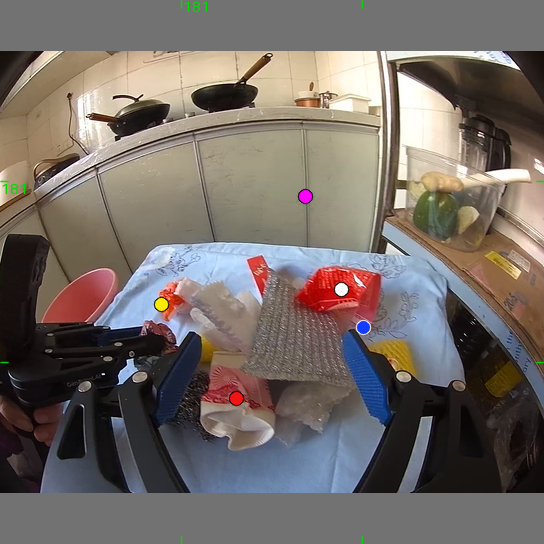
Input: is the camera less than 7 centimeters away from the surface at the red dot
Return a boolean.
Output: False
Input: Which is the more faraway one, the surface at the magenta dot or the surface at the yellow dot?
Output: surface at the magenta dot
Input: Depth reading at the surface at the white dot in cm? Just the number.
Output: 20.0
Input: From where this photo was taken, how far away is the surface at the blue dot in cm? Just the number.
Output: 21.3
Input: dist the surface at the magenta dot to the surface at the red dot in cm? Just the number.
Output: 81.5
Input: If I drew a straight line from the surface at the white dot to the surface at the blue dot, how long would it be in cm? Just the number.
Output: 5.5
